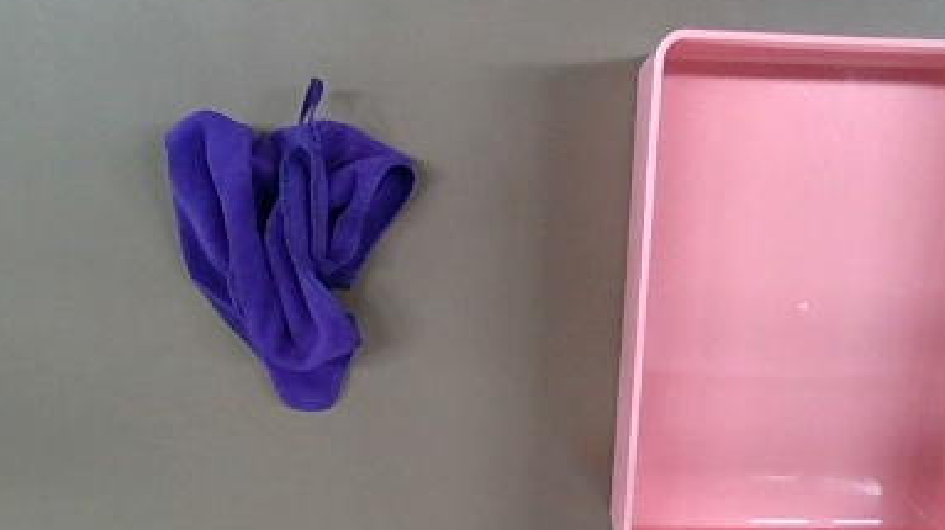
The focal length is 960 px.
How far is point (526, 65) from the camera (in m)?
0.56
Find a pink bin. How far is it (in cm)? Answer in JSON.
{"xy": [869, 215], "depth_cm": 58.1}
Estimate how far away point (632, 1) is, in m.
0.55
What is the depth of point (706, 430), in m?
0.62
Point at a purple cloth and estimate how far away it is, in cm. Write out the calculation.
Position in the image: (282, 213)
Opposite edges: (209, 298), (401, 155)
Size in the image = sqrt((401 - 209)^2 + (298 - 155)^2) = 239 px
True size ≈ 14.5 cm
Depth = focal length * true size / size in the image = 960 * 14.5 / 239 = 58.2 cm
